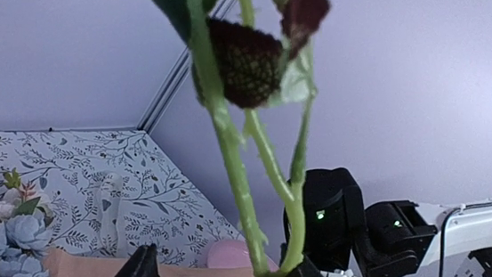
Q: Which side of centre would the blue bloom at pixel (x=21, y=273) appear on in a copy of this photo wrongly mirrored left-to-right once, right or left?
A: Right.
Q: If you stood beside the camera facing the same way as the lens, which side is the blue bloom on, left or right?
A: Left.
